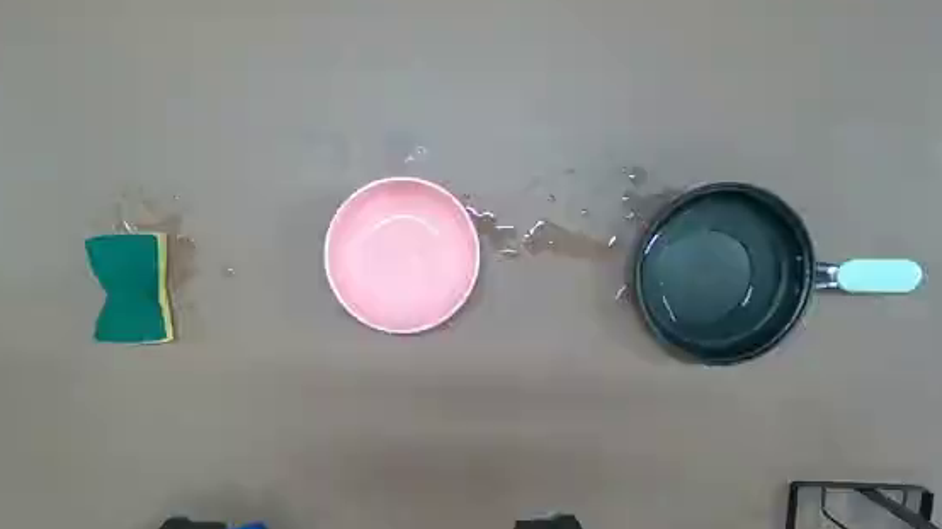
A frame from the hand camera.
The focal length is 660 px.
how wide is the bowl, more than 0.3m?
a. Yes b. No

b

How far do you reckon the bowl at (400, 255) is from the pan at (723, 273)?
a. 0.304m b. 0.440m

a

